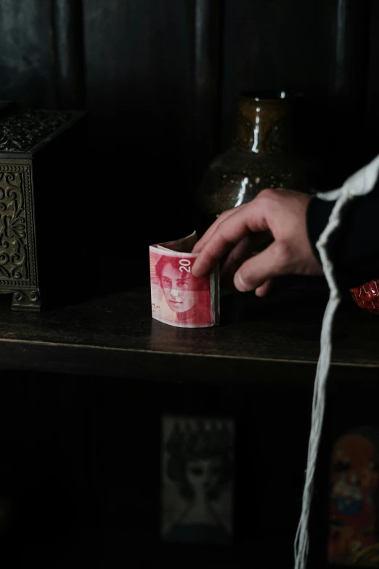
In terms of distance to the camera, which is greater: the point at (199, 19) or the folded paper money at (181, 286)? the point at (199, 19)
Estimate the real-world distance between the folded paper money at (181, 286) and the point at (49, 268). 12.1 centimeters
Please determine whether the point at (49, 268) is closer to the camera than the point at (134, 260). yes
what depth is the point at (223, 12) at 100.2 centimeters
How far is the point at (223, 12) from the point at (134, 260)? 25.2 centimeters
